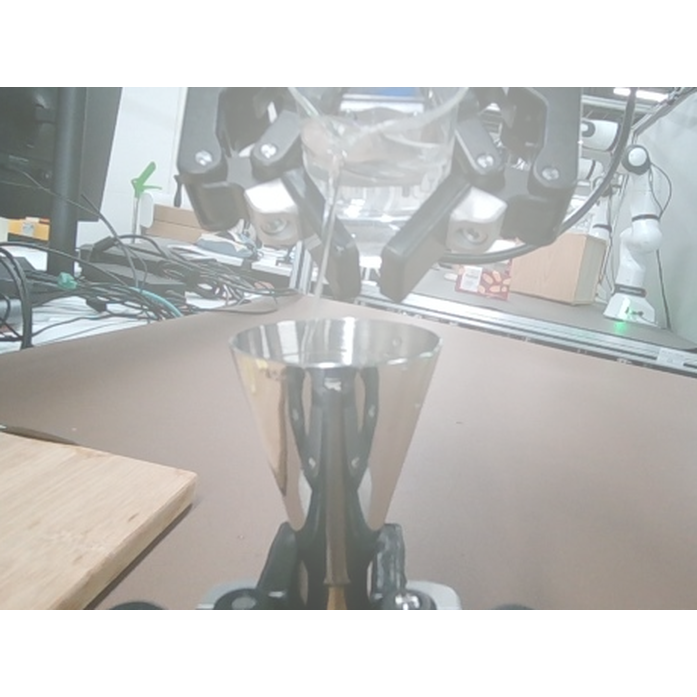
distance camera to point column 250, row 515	364 mm.
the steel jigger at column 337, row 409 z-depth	108 mm.
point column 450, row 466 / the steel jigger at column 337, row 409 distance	406 mm.
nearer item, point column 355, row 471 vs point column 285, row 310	Point column 355, row 471.
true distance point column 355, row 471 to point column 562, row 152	164 mm.
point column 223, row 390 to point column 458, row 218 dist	423 mm.
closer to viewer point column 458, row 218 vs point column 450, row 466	Point column 458, row 218.
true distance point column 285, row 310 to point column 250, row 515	793 mm.
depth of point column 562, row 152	218 mm.
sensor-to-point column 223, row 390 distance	591 mm.
